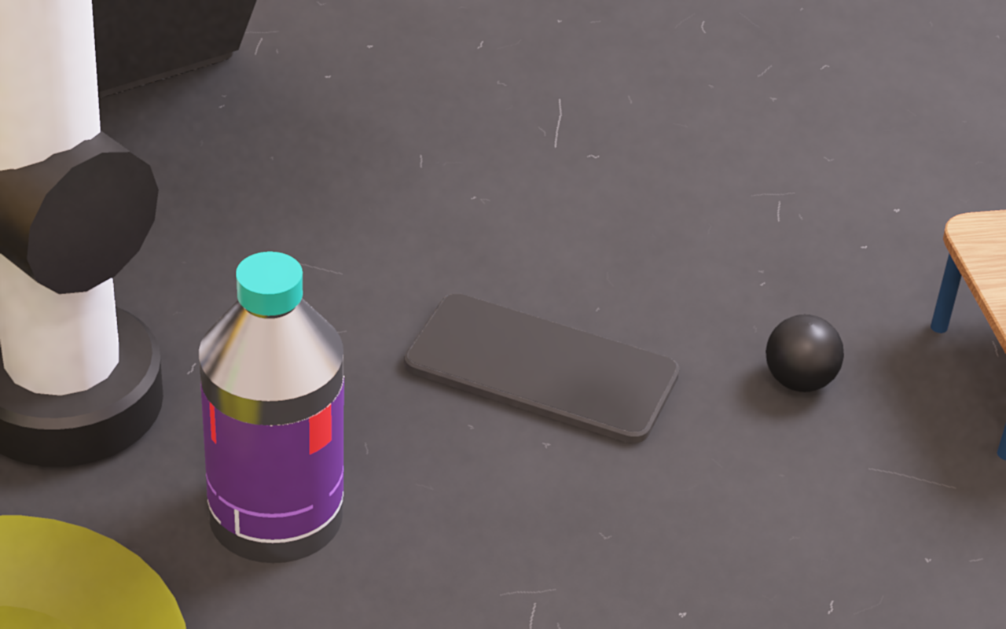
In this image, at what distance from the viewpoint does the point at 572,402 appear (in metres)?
1.095

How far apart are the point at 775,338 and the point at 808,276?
10.6cm

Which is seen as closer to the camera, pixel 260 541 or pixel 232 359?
pixel 232 359

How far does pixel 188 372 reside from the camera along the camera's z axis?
1109mm

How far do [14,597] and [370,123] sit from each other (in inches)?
17.27

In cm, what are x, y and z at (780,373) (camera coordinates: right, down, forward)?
(15.1, 3.2, 110.5)

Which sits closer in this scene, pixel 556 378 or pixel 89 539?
pixel 89 539

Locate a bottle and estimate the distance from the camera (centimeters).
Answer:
[273, 417], 94.2 centimeters

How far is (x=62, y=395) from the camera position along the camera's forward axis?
3.410ft

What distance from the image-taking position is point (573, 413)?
3.573ft

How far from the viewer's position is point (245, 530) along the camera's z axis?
0.995 m

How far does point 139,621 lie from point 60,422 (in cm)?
12.7

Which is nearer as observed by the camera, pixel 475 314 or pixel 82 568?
pixel 82 568

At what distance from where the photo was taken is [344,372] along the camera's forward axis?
1.116 metres

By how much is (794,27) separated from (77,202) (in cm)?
62.6

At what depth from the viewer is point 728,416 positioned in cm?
110.6

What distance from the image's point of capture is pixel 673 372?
111.8cm

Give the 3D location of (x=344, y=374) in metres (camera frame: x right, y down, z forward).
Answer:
(-0.087, 0.033, 1.114)
